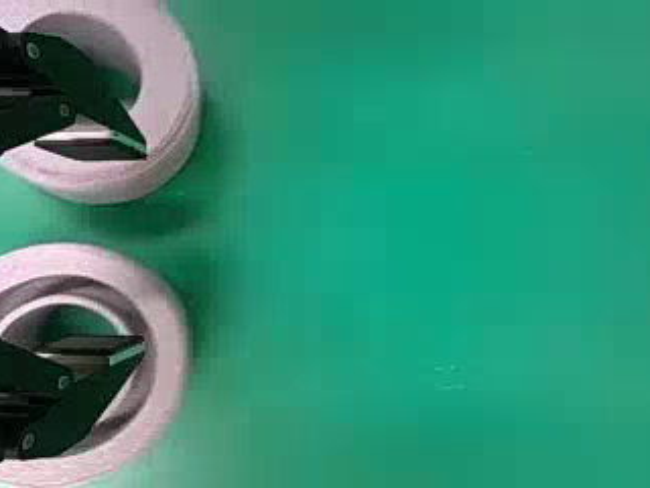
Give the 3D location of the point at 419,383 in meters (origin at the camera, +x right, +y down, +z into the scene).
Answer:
(0.061, 0.090, 0.281)

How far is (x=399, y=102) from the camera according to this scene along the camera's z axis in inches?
11.24

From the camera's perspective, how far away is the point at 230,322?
25.2 centimetres

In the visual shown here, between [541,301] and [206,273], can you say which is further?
[541,301]

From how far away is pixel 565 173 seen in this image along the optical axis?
0.32 meters

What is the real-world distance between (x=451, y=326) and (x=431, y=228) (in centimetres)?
6.6

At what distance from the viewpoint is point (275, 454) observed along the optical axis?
25.6cm

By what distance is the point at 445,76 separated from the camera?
29.5 centimetres

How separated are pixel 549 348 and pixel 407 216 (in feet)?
0.47

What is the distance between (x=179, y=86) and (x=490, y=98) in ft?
0.70

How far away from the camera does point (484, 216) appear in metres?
0.30

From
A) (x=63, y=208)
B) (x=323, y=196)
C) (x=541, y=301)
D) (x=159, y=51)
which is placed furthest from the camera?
(x=541, y=301)

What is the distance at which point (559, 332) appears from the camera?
312mm

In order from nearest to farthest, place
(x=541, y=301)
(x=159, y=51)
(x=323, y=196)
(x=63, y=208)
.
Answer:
(x=159, y=51) < (x=63, y=208) < (x=323, y=196) < (x=541, y=301)

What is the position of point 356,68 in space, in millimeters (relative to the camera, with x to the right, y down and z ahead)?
(20, -112, 279)

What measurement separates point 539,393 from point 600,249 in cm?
11.8

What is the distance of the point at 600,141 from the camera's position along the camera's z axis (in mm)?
330

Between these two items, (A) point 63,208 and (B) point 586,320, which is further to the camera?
(B) point 586,320

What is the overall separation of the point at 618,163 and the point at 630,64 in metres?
0.08

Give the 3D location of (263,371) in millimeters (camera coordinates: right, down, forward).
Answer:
(-36, 74, 256)

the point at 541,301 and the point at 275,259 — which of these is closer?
the point at 275,259

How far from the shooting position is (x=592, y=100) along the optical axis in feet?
1.08

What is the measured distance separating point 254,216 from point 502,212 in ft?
0.56
